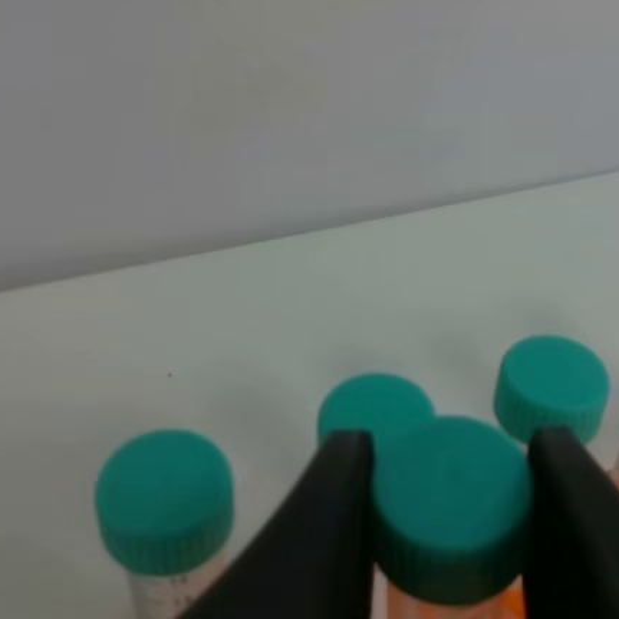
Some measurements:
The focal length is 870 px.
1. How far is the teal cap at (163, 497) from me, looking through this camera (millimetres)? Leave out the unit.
141
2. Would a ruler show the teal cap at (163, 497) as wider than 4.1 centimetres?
nope
